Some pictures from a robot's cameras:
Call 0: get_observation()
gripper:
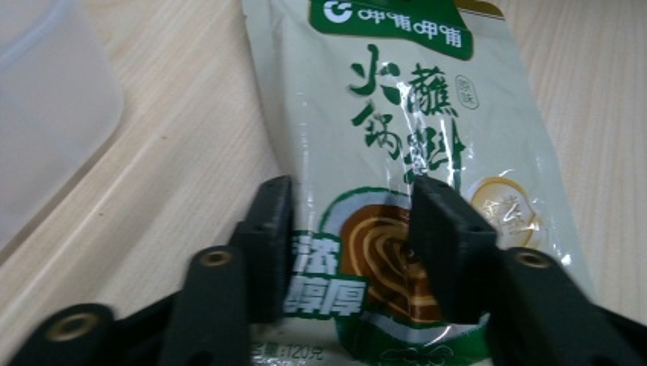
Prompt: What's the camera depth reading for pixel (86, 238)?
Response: about 4.1in

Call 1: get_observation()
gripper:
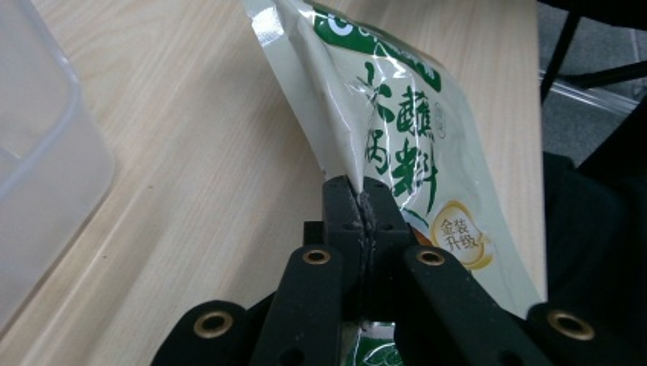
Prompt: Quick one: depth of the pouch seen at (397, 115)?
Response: about 4.6in

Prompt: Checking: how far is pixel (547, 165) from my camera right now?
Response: about 10.3in

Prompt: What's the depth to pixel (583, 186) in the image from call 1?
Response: about 10.3in

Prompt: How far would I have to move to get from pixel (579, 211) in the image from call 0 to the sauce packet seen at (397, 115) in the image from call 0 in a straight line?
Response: about 3.1in

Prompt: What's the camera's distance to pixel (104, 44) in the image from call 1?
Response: about 7.1in

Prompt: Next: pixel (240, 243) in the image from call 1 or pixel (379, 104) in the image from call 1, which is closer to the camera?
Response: pixel (379, 104) in the image from call 1

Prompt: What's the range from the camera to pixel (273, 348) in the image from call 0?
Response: about 2.9in

